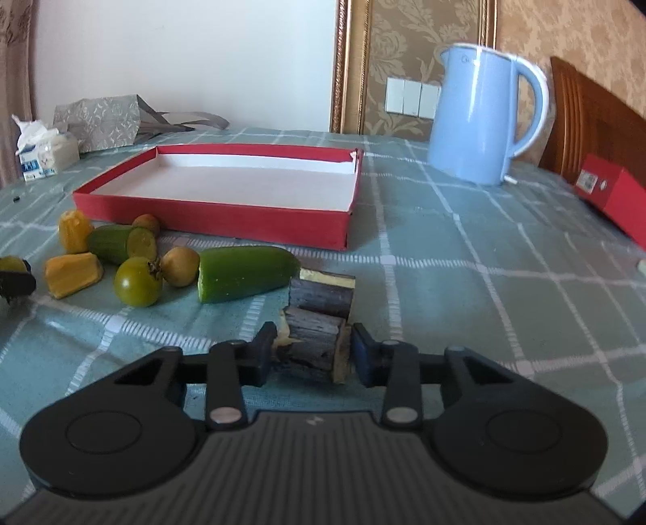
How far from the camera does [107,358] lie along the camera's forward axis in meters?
0.14

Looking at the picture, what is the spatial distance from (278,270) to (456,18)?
77.6cm

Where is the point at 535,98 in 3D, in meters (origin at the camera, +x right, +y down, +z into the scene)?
(0.350, -0.247, 0.329)

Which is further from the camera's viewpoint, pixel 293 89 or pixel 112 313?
pixel 293 89

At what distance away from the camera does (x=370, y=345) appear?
0.329ft

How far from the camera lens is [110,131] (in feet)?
1.70

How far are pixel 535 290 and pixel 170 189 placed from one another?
40.9 centimetres

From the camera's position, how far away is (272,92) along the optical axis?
2.454 ft

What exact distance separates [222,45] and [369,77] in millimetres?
428

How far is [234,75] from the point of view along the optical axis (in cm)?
72.4

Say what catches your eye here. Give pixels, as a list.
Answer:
- tissue pack (45, 154)

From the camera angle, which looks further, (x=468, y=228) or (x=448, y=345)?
(x=468, y=228)

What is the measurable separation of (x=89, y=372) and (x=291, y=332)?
0.415 ft

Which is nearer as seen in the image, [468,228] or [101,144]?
[468,228]

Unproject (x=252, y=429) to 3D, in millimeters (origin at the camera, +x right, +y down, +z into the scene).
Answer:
(-12, 35, 52)

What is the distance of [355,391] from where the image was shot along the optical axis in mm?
142

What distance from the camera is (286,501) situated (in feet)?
0.11

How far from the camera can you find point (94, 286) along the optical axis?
7.56 inches
